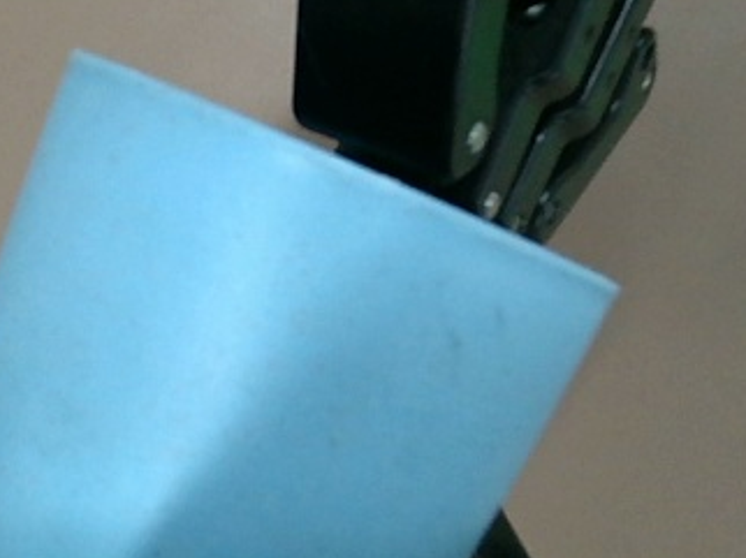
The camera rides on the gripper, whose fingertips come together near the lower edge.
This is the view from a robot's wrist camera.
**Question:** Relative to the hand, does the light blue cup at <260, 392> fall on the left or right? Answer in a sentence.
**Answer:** The side of the gripper that the light blue cup at <260, 392> is on is the right.

